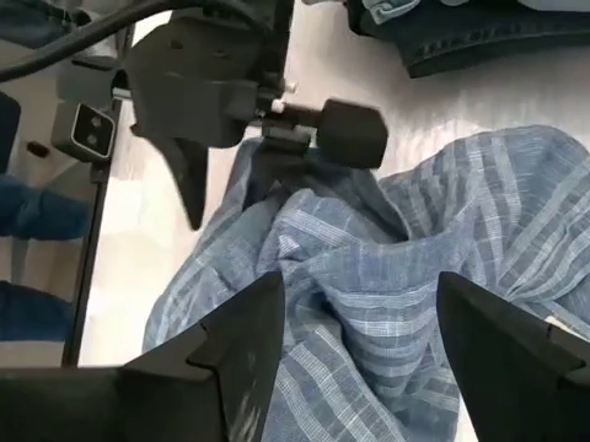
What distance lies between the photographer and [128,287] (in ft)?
1.239

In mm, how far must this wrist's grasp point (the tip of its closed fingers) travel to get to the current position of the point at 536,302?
186

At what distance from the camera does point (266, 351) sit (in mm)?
85

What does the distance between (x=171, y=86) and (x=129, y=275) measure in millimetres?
250

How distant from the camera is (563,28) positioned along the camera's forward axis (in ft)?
0.859

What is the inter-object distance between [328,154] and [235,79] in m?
0.065

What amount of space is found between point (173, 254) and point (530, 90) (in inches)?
13.30

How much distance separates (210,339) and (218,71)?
136 mm

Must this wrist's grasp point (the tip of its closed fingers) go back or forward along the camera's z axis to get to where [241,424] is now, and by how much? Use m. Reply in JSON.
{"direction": "back", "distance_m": 0.036}

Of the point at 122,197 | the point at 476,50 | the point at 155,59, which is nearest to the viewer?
the point at 155,59

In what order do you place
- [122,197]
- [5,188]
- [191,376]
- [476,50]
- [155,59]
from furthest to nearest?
[5,188]
[122,197]
[476,50]
[155,59]
[191,376]

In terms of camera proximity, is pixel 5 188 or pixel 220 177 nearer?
pixel 220 177

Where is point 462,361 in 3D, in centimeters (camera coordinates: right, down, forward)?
(3.8, 3.2, 8.7)

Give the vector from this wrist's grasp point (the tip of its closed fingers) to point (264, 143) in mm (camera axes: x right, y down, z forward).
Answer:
(-35, -64, 122)

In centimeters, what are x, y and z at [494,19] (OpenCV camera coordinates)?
(14.5, -14.7, 27.7)

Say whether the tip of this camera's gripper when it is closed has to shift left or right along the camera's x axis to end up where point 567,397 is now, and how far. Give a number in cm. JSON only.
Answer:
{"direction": "right", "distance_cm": 2.1}

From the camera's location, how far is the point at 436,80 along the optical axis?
335 mm

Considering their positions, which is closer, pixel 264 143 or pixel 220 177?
pixel 264 143

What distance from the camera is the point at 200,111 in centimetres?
18.2

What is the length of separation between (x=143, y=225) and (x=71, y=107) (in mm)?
124

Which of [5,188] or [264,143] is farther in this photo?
[5,188]

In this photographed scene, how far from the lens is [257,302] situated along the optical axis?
83 mm

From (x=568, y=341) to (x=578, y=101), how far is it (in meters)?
0.314

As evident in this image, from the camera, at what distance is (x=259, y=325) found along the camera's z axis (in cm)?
8.0

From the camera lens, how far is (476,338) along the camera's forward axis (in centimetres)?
8.0

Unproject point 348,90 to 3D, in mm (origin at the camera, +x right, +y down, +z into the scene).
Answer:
(49, -119, 359)

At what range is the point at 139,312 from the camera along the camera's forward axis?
1.209 ft
